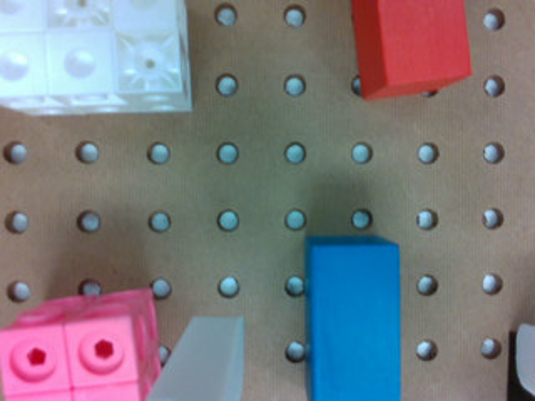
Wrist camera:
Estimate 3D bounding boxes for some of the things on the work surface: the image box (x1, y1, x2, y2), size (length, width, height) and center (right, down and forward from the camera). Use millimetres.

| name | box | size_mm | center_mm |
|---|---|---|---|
| red block | [65, 289, 157, 388] | [20, 20, 38] | [-48, 42, 167] |

